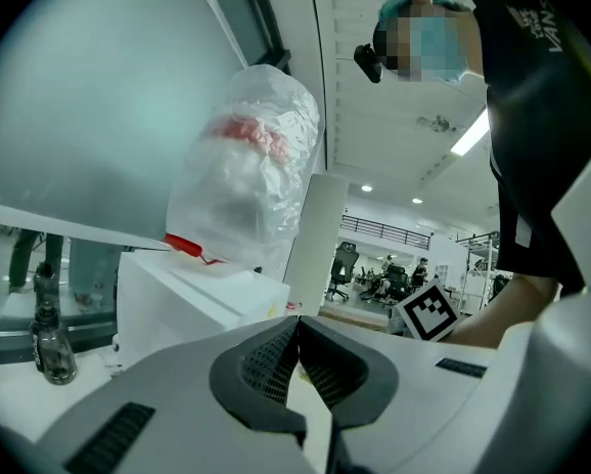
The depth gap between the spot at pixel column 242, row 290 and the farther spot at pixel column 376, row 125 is 1568 mm.
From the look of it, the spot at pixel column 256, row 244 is 278 mm from the camera.
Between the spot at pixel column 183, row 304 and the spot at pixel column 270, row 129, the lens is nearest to the spot at pixel column 183, row 304.
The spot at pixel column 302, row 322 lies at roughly 95 mm from the camera.
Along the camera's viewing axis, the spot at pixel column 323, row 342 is 77 mm out.
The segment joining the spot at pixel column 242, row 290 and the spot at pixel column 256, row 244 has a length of 85 mm.
